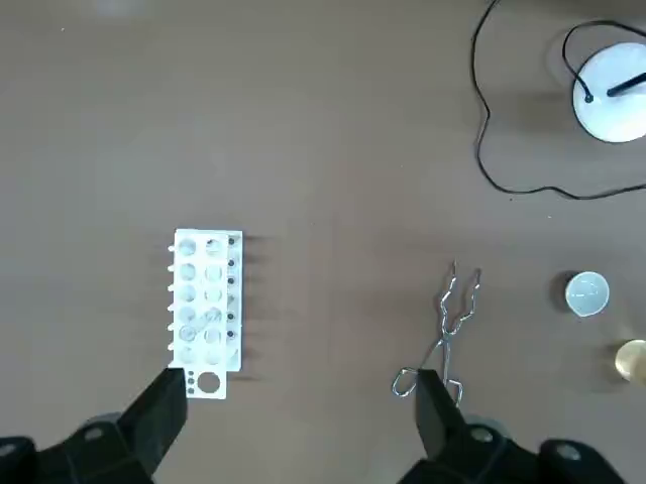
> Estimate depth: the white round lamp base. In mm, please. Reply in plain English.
The white round lamp base appears at a camera distance of 569mm.
